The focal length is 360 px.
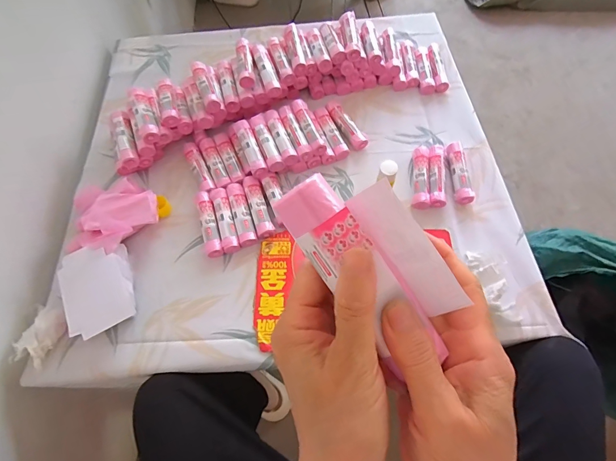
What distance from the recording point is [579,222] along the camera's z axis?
1060 mm

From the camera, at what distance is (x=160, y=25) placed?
1131 mm

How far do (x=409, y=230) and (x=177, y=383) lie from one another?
44.1cm

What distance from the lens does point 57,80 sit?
0.636 m

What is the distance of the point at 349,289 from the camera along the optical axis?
6.90 inches

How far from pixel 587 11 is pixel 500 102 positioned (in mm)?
535

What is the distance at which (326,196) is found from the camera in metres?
0.185

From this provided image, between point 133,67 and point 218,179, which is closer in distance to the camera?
point 218,179

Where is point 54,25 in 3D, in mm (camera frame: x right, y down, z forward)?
(-447, -362, 640)

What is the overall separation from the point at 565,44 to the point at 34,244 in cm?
174.7

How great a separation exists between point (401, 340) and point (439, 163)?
52.1 centimetres

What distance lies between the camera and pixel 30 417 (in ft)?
2.013

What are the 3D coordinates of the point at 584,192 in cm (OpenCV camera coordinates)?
(84.0, -11.5, 110.2)

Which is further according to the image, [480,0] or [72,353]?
[480,0]

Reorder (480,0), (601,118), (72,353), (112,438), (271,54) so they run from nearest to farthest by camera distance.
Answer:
(72,353)
(271,54)
(112,438)
(601,118)
(480,0)

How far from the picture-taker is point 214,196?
2.063 ft

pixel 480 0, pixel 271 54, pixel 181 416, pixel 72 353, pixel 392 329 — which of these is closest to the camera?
pixel 392 329

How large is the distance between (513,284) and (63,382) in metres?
0.686

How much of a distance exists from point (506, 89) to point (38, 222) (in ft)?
4.652

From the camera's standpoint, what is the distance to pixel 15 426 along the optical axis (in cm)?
58.9

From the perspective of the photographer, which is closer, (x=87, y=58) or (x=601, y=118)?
(x=87, y=58)

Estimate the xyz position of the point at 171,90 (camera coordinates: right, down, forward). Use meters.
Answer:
(-0.253, -0.259, 0.673)

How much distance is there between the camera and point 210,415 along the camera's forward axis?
19.29 inches
